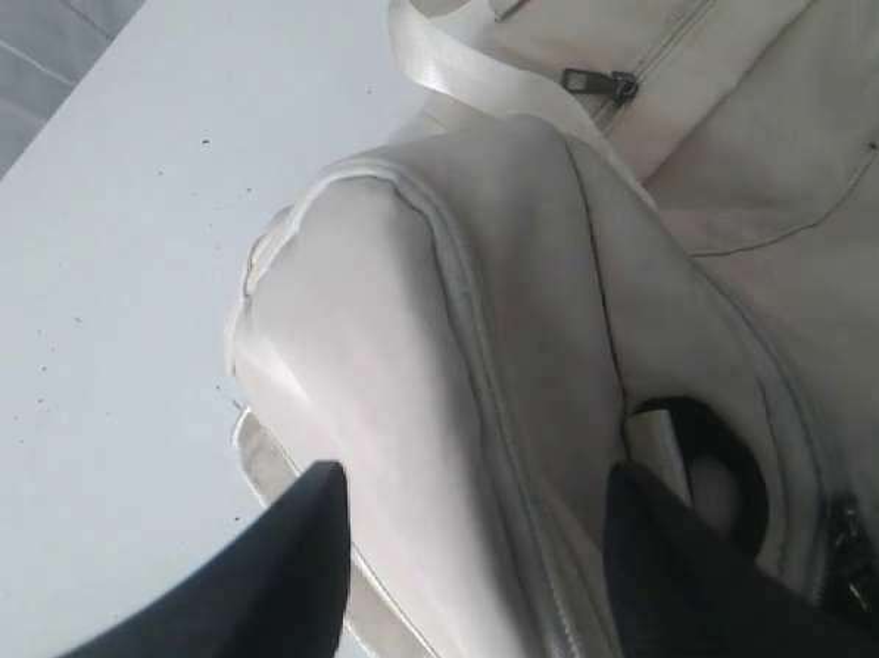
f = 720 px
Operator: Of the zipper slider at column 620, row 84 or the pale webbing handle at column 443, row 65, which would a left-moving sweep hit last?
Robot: the pale webbing handle
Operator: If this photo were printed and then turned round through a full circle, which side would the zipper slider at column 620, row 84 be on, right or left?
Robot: right
